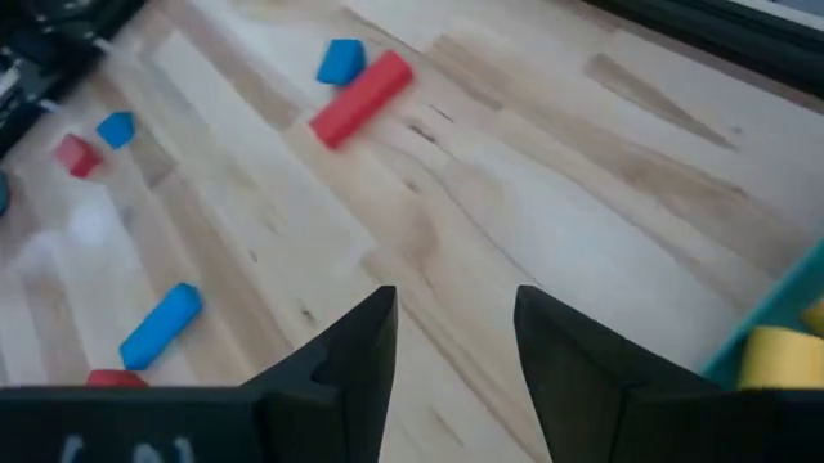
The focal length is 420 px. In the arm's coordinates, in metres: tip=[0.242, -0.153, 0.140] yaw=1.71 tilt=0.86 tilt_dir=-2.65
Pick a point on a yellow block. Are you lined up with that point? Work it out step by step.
Yellow block: at (782, 365)
Spot straight below the gripper: (535, 371)
Gap right in the image ≈ 0.102 m
Gap up in the image ≈ -0.006 m
Image right, in the arm's axes = (cos(yaw), sin(yaw)) = (cos(1.71), sin(1.71)) = (-0.139, 0.990)
Image up, in the arm's axes = (-sin(yaw), cos(yaw)) = (-0.990, -0.139)
Move = gap right · image right + gap up · image up = 0.102 · (-0.139, 0.990) + (-0.006) · (-0.990, -0.139) = (-0.008, 0.102) m
Goal = tip + move = (0.242, -0.153) + (-0.008, 0.102) = (0.234, -0.051) m
Distance to move = √((-0.008)² + 0.102²) = 0.102 m
Lined up (within 0.02 m)? 0.102 ≥ 0.02, so no
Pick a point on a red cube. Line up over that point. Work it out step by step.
Red cube: at (110, 374)
Spot straight below the gripper: (535, 371)
Gap right in the image ≈ -0.317 m
Gap up in the image ≈ 0.006 m
Image right, in the arm's axes = (cos(yaw), sin(yaw)) = (cos(1.71), sin(1.71)) = (-0.139, 0.990)
Image up, in the arm's axes = (-sin(yaw), cos(yaw)) = (-0.990, -0.139)
Move = gap right · image right + gap up · image up = -0.317 · (-0.139, 0.990) + 0.006 · (-0.990, -0.139) = (0.038, -0.315) m
Goal = tip + move = (0.242, -0.153) + (0.038, -0.315) = (0.280, -0.468) m
Distance to move = √(0.038² + (-0.315)²) = 0.317 m
Already lined up (within 0.02 m)? 0.317 ≥ 0.02, so no
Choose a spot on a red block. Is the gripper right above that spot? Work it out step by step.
Red block: at (384, 77)
Spot straight below the gripper: (535, 371)
Gap right in the image ≈ -0.088 m
Gap up in the image ≈ 0.221 m
Image right, in the arm's axes = (cos(yaw), sin(yaw)) = (cos(1.71), sin(1.71)) = (-0.139, 0.990)
Image up, in the arm's axes = (-sin(yaw), cos(yaw)) = (-0.990, -0.139)
Move = gap right · image right + gap up · image up = -0.088 · (-0.139, 0.990) + 0.221 · (-0.990, -0.139) = (-0.207, -0.118) m
Goal = tip + move = (0.242, -0.153) + (-0.207, -0.118) = (0.035, -0.271) m
Distance to move = √((-0.207)² + (-0.118)²) = 0.238 m
Lined up (within 0.02 m)? 0.238 ≥ 0.02, so no
